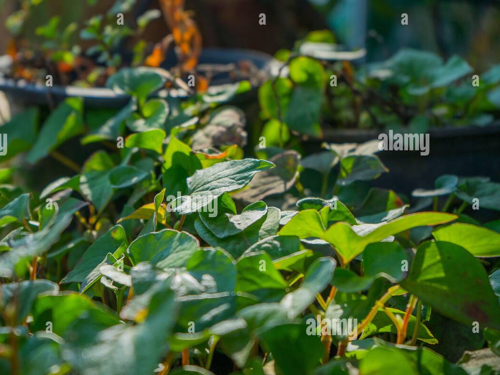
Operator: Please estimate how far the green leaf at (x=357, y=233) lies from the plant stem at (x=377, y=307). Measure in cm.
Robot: 3.5
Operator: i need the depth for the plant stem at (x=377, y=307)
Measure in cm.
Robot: 38.5
